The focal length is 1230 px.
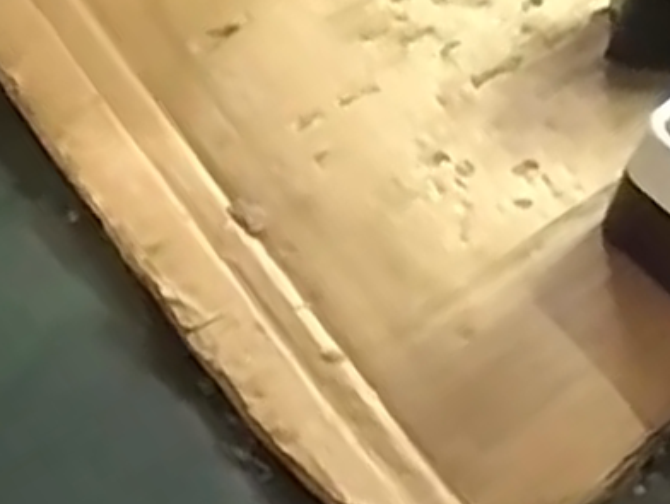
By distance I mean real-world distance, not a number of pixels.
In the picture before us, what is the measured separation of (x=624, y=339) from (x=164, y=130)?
141mm

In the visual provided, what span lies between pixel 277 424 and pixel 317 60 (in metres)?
0.115

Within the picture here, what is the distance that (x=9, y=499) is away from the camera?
306 mm

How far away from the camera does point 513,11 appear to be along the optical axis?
385 millimetres

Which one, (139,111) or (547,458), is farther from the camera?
(139,111)

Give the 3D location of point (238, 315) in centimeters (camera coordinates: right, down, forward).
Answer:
(-2.5, 1.7, 32.9)

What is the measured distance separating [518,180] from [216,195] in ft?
0.288

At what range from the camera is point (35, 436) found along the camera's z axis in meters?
0.314

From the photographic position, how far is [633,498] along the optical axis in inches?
12.61

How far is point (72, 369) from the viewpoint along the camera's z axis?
12.77 inches

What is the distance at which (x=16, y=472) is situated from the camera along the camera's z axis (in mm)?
310

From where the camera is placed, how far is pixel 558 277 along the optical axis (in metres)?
0.344

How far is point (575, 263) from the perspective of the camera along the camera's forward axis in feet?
1.140

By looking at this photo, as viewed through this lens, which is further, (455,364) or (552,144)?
(552,144)

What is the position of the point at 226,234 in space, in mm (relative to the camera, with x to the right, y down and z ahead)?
(-30, -5, 340)

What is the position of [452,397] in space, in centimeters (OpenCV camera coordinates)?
(3.1, 3.8, 32.2)

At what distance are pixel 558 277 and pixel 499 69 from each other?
0.235 ft

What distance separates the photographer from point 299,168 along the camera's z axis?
1.150 ft

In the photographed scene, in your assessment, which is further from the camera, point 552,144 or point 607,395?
point 552,144

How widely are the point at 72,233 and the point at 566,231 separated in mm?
139

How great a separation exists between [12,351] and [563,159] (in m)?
0.164
